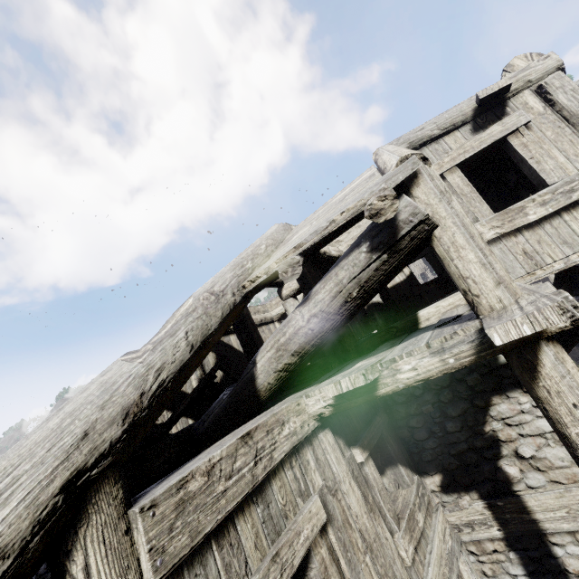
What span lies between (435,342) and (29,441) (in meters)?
3.08

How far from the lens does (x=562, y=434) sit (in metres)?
2.39

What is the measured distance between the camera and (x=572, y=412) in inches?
90.3

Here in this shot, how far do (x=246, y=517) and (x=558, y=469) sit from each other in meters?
4.48

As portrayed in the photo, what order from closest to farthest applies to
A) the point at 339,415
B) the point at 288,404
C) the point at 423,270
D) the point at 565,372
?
the point at 565,372 → the point at 288,404 → the point at 339,415 → the point at 423,270

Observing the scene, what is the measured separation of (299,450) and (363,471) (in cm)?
126

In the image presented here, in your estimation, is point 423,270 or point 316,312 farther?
point 423,270

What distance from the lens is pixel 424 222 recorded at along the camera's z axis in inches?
108

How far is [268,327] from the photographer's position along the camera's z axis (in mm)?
11680

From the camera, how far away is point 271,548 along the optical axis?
237 centimetres

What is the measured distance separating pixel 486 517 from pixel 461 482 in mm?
500

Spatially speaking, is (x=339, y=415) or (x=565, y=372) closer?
(x=565, y=372)

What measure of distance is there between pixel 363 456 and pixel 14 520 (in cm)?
349

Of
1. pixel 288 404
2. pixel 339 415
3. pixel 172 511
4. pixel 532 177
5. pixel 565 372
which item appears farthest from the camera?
pixel 532 177

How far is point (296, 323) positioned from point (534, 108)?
15.2ft

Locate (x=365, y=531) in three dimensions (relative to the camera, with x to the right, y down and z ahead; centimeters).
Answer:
(84, 268, 320)

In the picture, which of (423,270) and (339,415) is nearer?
(339,415)

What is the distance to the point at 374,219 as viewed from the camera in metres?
2.69

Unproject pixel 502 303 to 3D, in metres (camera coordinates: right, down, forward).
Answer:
(1.86, 0.12, 2.53)

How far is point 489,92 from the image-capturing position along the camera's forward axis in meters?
4.17

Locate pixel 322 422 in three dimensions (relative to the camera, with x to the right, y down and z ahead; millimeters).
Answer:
(406, 1641, 3561)

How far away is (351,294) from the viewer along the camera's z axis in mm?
3107

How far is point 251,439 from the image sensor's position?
2.65 metres
